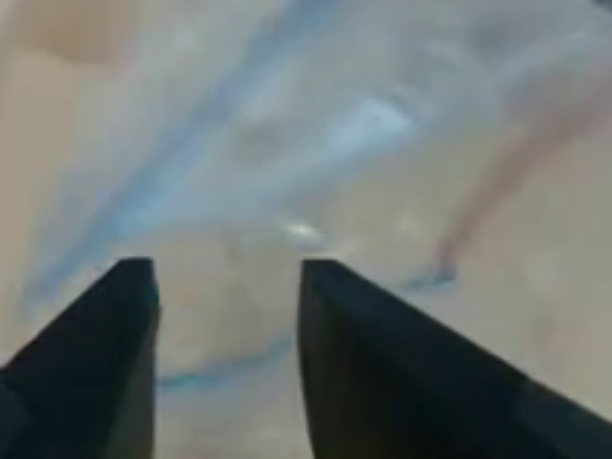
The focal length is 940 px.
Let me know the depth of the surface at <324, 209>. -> ~344 mm.
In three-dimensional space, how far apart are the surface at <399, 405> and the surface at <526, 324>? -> ~280 mm.
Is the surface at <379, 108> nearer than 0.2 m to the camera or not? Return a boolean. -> False
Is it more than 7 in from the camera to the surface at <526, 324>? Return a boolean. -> True
